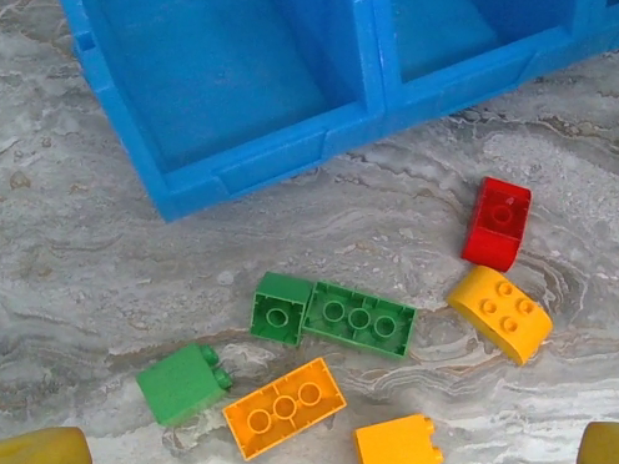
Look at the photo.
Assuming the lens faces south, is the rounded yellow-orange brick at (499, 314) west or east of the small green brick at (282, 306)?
west
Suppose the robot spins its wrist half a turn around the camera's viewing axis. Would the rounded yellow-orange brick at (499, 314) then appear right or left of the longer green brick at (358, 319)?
left
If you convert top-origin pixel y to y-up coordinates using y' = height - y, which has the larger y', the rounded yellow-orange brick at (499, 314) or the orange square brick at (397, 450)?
the rounded yellow-orange brick
